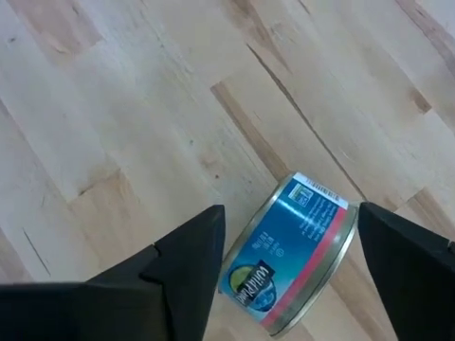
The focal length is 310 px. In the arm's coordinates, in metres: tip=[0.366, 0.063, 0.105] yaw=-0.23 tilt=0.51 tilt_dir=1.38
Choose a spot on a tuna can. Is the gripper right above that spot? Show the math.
Tuna can: pixel (288, 250)
Where the gripper would land: (294, 219)
Offset right in the image: about -0.003 m
Offset up in the image: about -0.014 m
Image right, in the arm's axes = (cos(yaw), sin(yaw)) = (cos(-0.23), sin(-0.23)) = (0.974, -0.228)
Image up, in the arm's axes = (-sin(yaw), cos(yaw)) = (0.228, 0.974)
Move = offset right * image right + offset up * image up = -0.003 * (0.974, -0.228) + (-0.014) * (0.228, 0.974) = (-0.006, -0.013) m
New position = tip + move = (0.366, 0.063) + (-0.006, -0.013) = (0.360, 0.050) m
Length of the move = sqrt((-0.006)^2 + (-0.013)^2) = 0.014 m
Lined up (within 0.02 m)? 0.014 < 0.02, so yes
